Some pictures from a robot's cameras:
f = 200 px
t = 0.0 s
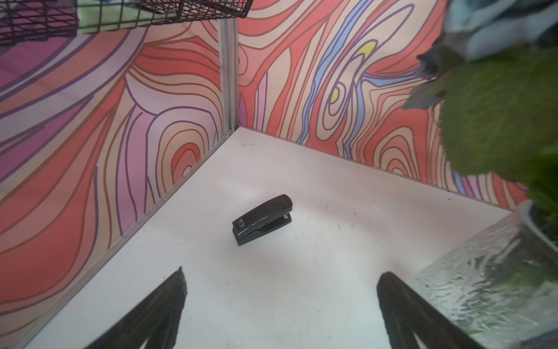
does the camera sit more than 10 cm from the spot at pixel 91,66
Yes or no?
Yes.
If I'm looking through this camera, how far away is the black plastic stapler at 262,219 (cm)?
30.2 cm.
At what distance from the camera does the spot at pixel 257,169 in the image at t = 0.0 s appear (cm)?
44.1 cm.
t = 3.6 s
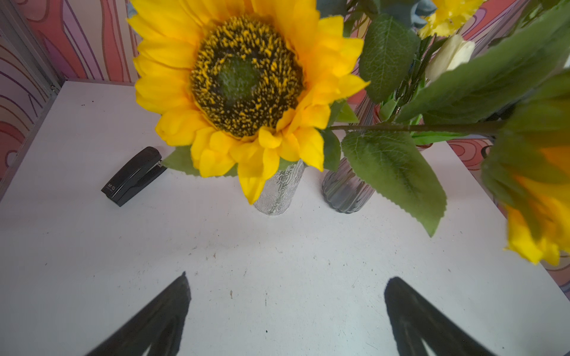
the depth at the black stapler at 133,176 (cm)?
33.4 cm.
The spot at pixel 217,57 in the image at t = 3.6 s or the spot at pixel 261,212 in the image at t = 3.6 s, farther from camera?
The spot at pixel 261,212 in the image at t = 3.6 s.
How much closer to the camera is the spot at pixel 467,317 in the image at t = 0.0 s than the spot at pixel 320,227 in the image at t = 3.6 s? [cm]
23.5 cm.
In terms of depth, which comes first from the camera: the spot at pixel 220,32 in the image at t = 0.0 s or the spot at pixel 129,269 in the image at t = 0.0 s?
The spot at pixel 129,269 in the image at t = 0.0 s.
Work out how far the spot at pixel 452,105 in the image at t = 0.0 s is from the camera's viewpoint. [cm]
7.8 cm.
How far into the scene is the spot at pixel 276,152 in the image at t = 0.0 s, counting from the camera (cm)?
49.6 cm.
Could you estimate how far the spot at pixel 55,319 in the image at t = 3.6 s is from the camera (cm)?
25.3 cm.
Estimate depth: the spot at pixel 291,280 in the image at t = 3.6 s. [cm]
34.4 cm.
